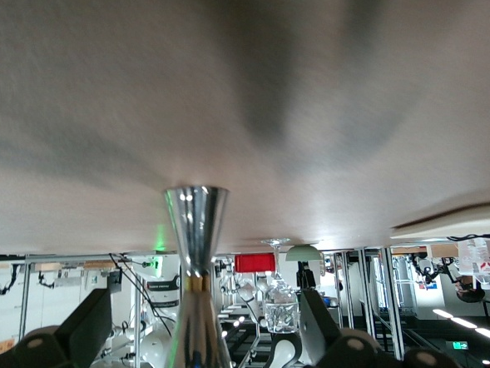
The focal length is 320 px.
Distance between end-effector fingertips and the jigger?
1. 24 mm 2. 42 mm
1.

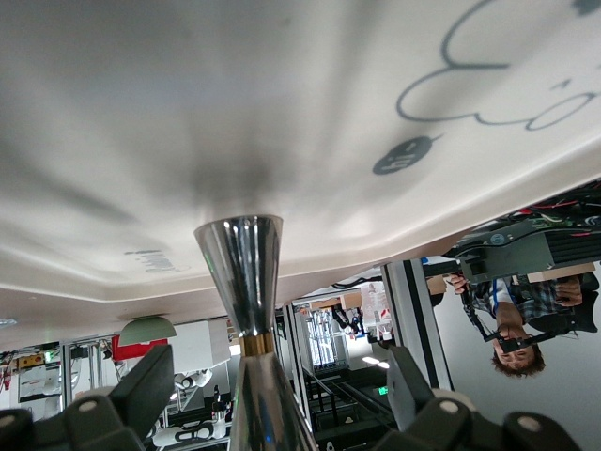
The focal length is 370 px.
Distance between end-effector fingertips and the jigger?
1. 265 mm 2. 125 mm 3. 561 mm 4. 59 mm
4.

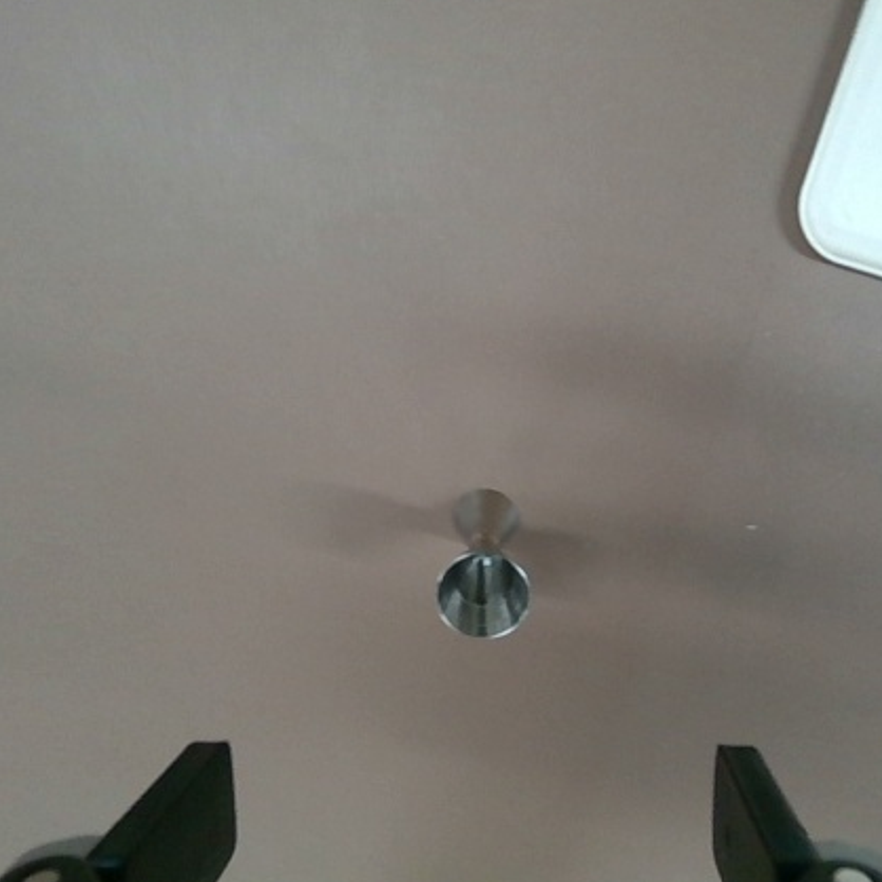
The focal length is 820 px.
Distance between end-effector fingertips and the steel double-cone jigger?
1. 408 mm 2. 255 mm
2.

